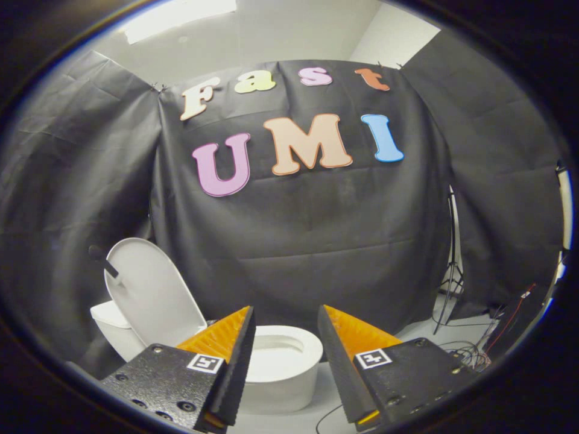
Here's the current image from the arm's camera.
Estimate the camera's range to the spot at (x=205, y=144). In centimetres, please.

Approx. 83.0 centimetres.

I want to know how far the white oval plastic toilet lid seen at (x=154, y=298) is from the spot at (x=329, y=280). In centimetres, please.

Approx. 67.0 centimetres.

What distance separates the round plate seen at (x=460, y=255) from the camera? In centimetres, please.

I can't find the round plate in this picture.

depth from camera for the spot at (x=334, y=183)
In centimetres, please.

Approx. 80.2 centimetres.

